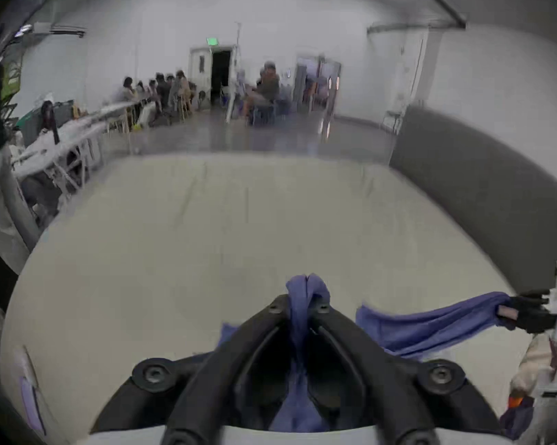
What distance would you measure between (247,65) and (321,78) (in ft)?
8.532

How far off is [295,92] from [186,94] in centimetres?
362.1

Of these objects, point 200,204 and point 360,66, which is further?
point 360,66

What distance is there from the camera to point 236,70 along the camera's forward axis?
4.859 metres

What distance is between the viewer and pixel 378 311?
420mm

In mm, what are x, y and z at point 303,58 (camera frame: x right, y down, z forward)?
(693, -5392, 4864)

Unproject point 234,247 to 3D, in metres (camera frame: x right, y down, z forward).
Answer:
(-0.128, 0.072, 0.556)

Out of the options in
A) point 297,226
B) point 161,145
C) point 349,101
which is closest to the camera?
point 297,226

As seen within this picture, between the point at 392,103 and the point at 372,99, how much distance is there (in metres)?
0.936

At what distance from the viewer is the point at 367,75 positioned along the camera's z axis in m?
5.356

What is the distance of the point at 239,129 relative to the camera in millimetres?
3524

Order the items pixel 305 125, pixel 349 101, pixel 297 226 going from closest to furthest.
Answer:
1. pixel 297 226
2. pixel 305 125
3. pixel 349 101

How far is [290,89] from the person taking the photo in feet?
18.166

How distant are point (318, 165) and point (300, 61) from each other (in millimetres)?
6276

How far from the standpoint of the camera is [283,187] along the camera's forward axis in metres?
0.845

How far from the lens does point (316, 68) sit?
515.9 centimetres

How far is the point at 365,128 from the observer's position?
5.809 m

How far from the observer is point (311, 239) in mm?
611

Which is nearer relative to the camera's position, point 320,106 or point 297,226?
point 297,226

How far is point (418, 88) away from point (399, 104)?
1.065 m

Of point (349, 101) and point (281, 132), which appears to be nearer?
point (281, 132)

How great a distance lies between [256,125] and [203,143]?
1636mm

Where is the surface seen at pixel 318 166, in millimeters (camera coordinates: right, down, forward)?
(231, -330, 1092)
